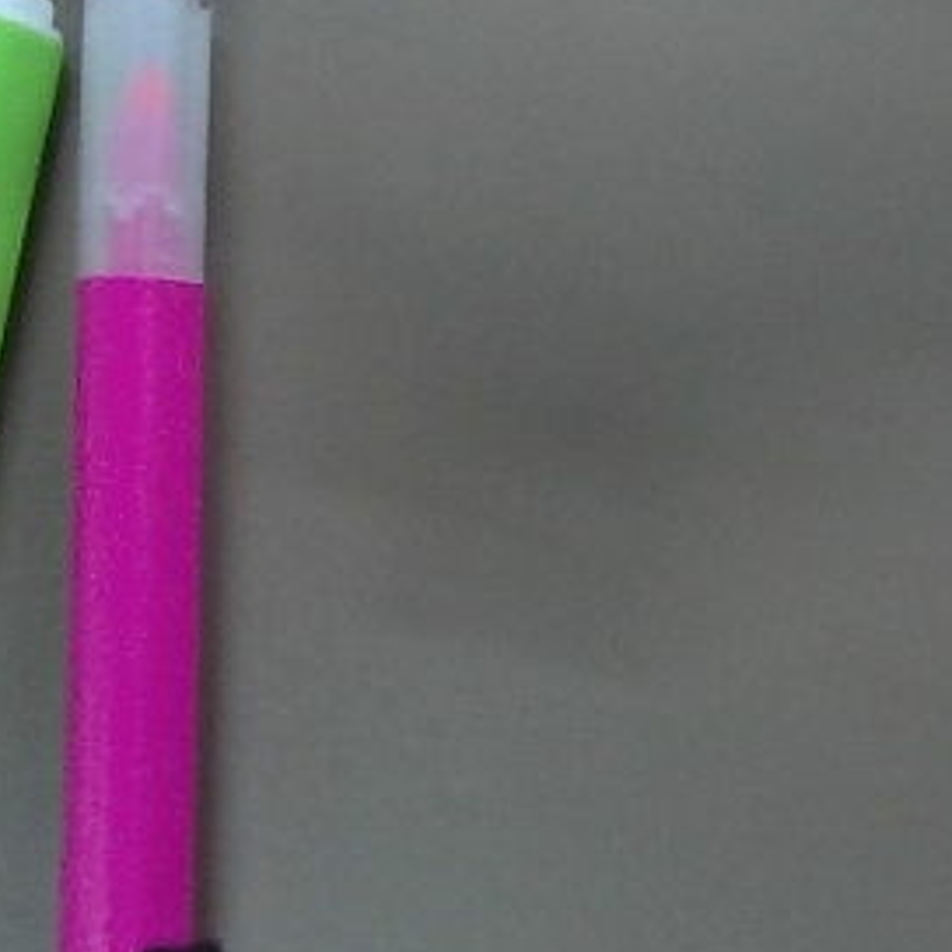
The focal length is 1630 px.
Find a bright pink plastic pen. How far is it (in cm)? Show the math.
Position in the image: (145, 40)
Opposite edges: (73, 523), (196, 527)
Span in pixels = sqrt((196 - 73)^2 + (527 - 523)^2) = 123 px
True span: about 1.4 cm
Distance from the camera = focal length * true span / span in pixels = 1630 * 1.4 / 123 = 18.6 cm
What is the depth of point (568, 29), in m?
0.210
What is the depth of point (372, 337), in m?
0.208
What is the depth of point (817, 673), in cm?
20.7
